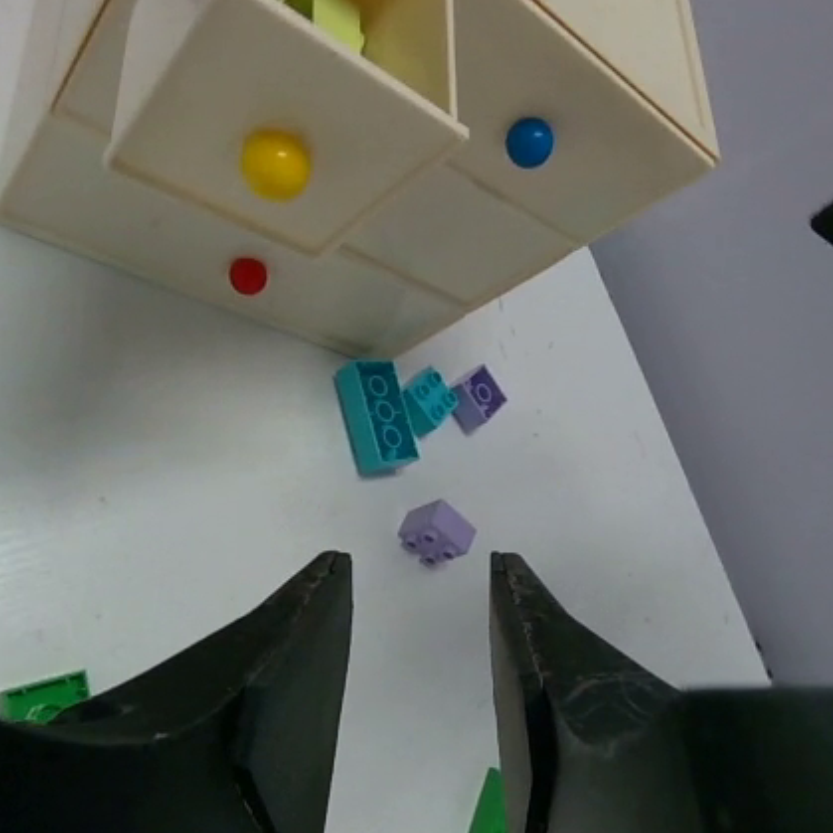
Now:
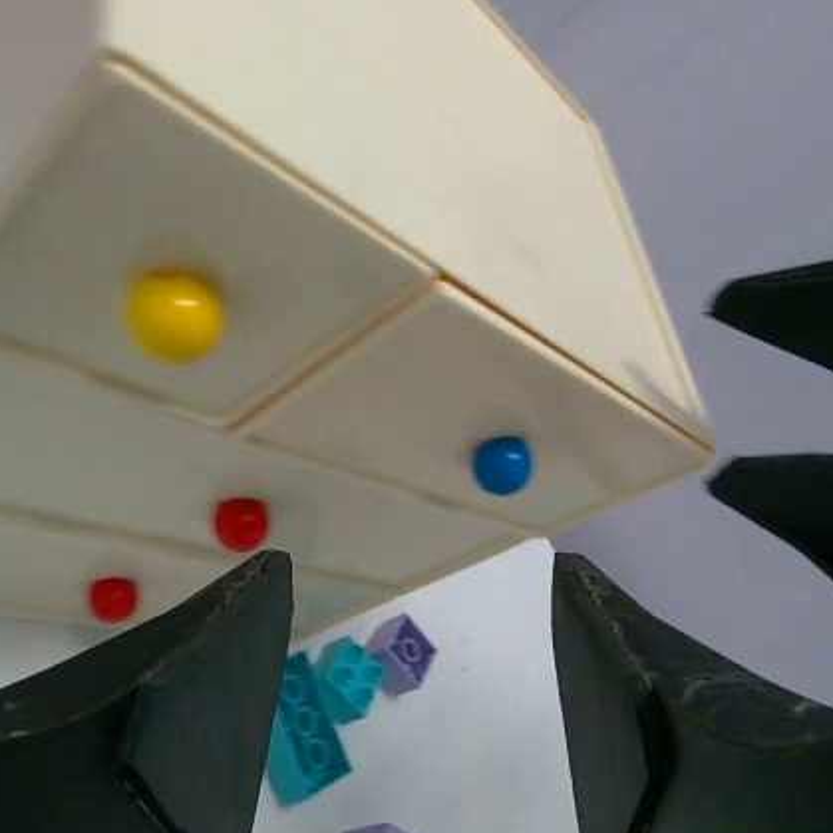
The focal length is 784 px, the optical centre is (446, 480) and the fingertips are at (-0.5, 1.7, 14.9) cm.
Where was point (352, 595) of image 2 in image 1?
[432, 310]
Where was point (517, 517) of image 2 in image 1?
[564, 227]
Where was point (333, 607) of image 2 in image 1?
[417, 323]
